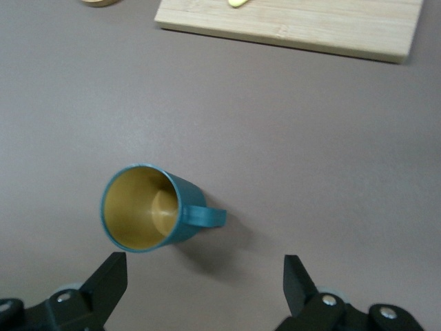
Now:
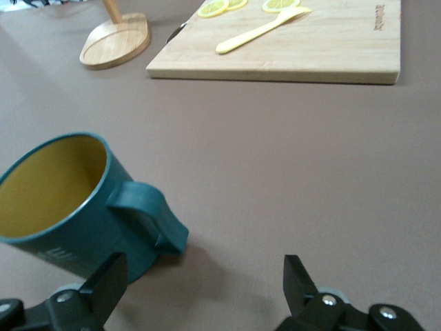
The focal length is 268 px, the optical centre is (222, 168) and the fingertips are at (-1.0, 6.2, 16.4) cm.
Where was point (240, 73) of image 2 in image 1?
[255, 37]
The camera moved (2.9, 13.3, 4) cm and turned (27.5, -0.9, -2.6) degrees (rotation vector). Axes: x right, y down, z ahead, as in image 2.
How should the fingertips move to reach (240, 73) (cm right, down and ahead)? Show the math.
In image 1: (255, 37)
Lens distortion: small
Corrected for the turn = (255, 37) rotated by (-27.5, 0.9, 2.6) degrees = (258, 176)
Shift in y = 176 - 73 = 103 px
Pixels from centre = 176 - 168 = 8 px
Depth = (focal length * move down - pixels from centre * move ahead) / shift = (268 * 13.3 - 8 * 4) / 103 = (3564.4 - 32) / 103 = 3532.4 / 103 = 34.3 cm
Right of the camera = (x - centre x) * depth / focal length = (240 - 222) * 34.3 / 268 = 2.3 cm
Down from the camera = (y - centre y) * depth / focal length = (73 - 168) * 34.3 / 268 = -12.2 cm
Offset = (right, down, depth) - fingertips = (2.3, -12.2, 34.3) - (-1.0, 6.2, 16.4) = (3.3, -18.4, 17.9) cm
Is that point where the fingertips would close? no
